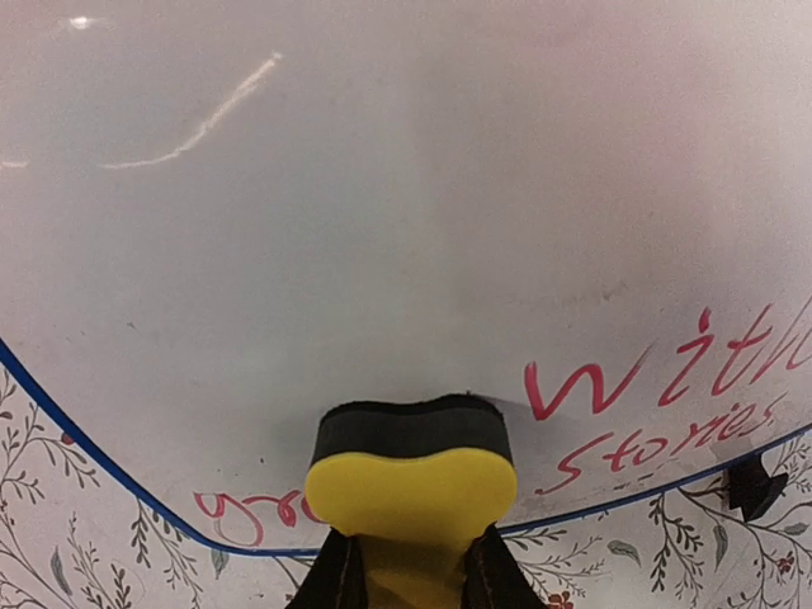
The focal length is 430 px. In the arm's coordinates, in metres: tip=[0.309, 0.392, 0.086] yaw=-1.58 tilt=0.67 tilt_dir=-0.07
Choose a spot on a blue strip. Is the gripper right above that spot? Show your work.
Blue strip: at (97, 457)
Spot straight below the gripper: (414, 524)
Offset right in the image ≈ -0.086 m
Offset up in the image ≈ 0.012 m
Image right, in the arm's axes = (cos(yaw), sin(yaw)) = (cos(-1.58), sin(-1.58)) = (-0.009, -1.000)
Image up, in the arm's axes = (-sin(yaw), cos(yaw)) = (1.000, -0.009)
Move = offset right * image right + offset up * image up = -0.086 * (-0.009, -1.000) + 0.012 * (1.000, -0.009) = (0.013, 0.086) m
Goal = tip + move = (0.309, 0.392) + (0.013, 0.086) = (0.322, 0.478) m
Length of the move = sqrt(0.013^2 + 0.086^2) = 0.087 m
Lined up (within 0.02 m)? 0.087 >= 0.02, so no
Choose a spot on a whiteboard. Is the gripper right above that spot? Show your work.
Whiteboard: at (281, 212)
Spot straight below the gripper: (414, 524)
Offset right in the image ≈ -0.019 m
Offset up in the image ≈ 0.055 m
Image right, in the arm's axes = (cos(yaw), sin(yaw)) = (cos(-1.58), sin(-1.58)) = (-0.009, -1.000)
Image up, in the arm's axes = (-sin(yaw), cos(yaw)) = (1.000, -0.009)
Move = offset right * image right + offset up * image up = -0.019 * (-0.009, -1.000) + 0.055 * (1.000, -0.009) = (0.055, 0.019) m
Goal = tip + move = (0.309, 0.392) + (0.055, 0.019) = (0.364, 0.411) m
Length of the move = sqrt(0.055^2 + 0.019^2) = 0.058 m
Lined up (within 0.02 m)? 0.058 >= 0.02, so no
